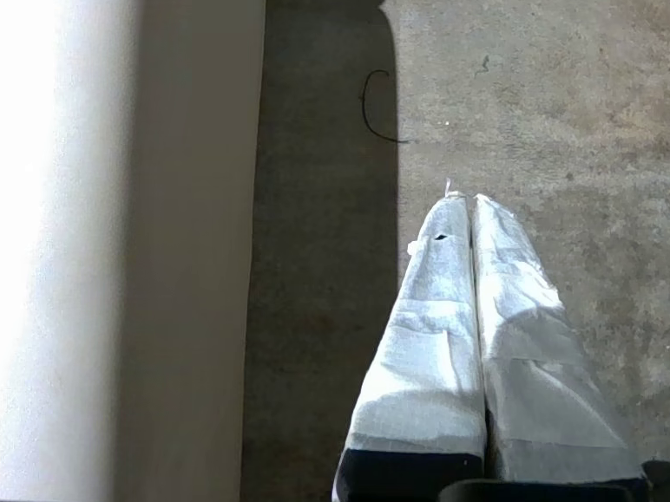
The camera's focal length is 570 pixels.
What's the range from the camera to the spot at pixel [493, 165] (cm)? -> About 64.6 centimetres.
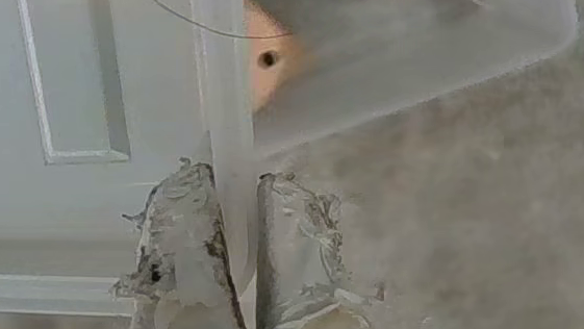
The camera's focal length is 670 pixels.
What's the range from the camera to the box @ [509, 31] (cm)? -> About 32.7 centimetres.
